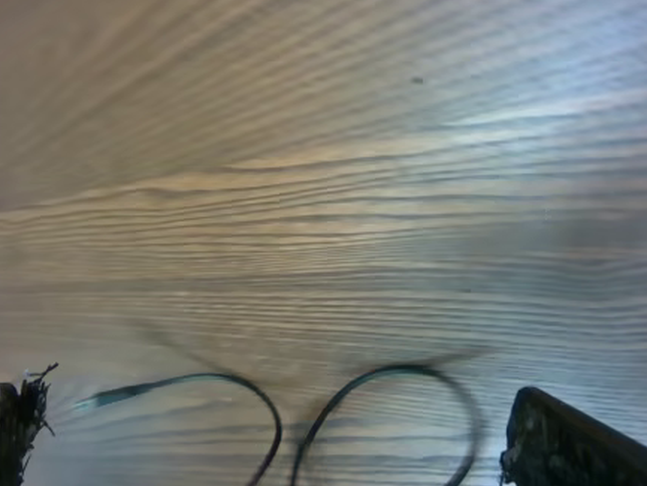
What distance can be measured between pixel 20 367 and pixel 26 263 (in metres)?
0.111

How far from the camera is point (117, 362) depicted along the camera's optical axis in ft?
1.271

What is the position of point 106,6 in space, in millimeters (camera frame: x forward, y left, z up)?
(330, 156, 170)

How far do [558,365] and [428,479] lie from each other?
101mm

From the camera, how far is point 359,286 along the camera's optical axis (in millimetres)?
283

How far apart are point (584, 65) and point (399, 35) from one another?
0.280ft

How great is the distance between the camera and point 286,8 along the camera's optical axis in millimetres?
273

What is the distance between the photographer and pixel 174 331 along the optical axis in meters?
0.353

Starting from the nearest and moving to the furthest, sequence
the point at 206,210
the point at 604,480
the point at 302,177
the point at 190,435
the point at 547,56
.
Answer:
the point at 604,480
the point at 547,56
the point at 302,177
the point at 206,210
the point at 190,435

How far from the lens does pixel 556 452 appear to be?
0.086 metres

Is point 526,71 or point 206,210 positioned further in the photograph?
point 206,210

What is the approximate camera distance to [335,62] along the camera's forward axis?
26.6 centimetres

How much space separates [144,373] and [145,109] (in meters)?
0.203

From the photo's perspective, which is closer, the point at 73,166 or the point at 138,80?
the point at 138,80

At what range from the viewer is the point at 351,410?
0.981ft

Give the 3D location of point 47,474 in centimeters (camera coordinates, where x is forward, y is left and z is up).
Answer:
(46.2, 27.7, -23.3)

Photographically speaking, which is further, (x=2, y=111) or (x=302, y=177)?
(x=2, y=111)

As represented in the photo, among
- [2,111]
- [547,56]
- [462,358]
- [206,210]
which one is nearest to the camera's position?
[547,56]

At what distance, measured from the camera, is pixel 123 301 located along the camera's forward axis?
37.1 centimetres

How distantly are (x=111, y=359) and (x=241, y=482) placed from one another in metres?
0.145

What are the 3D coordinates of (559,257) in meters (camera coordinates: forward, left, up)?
(0.238, -0.109, -0.007)

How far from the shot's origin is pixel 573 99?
0.734 ft

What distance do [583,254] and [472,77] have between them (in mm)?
97
